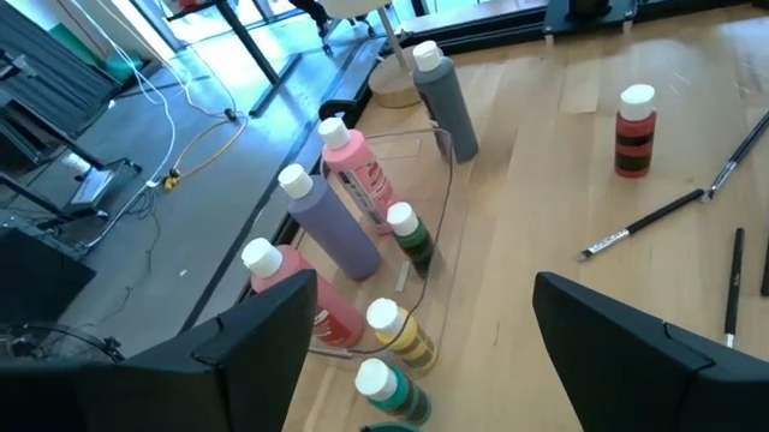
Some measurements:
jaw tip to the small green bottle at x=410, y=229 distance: 267 millimeters
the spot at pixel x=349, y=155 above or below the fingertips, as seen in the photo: above
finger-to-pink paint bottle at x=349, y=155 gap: 311 millimeters
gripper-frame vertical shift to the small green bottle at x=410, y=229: 82 millimeters down
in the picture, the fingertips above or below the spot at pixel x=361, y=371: above
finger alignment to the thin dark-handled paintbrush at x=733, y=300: 268 millimeters right, 112 millimeters down
